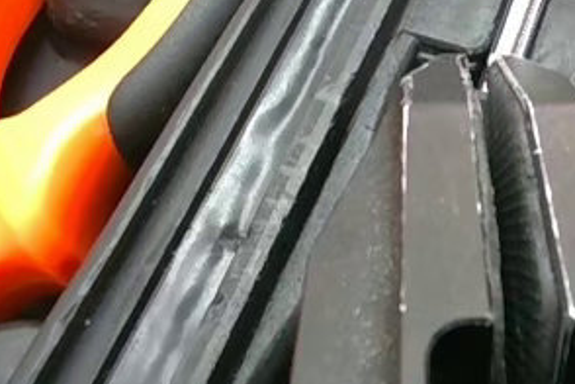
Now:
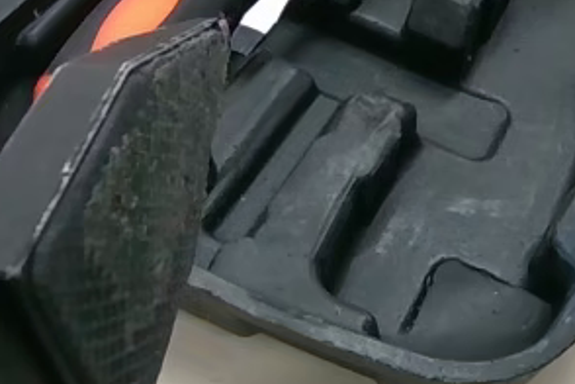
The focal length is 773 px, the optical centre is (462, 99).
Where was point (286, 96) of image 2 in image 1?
out of view
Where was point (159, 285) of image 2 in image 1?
on the gripper
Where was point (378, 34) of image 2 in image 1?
out of view
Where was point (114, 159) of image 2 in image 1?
out of view
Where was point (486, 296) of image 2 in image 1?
out of view
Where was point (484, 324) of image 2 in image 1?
out of view
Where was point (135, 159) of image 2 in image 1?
on the gripper
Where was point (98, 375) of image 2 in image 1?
on the gripper
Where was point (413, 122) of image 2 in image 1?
out of view
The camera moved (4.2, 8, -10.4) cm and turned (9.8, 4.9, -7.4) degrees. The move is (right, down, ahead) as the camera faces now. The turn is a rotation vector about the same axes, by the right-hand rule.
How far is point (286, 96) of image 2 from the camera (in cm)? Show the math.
Match in image 1: out of view, so can't triangulate
Depth ≈ 18.2 cm
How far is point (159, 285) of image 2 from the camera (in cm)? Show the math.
Match in image 1: it moves with the camera, so can't triangulate
Depth ≈ 7.5 cm
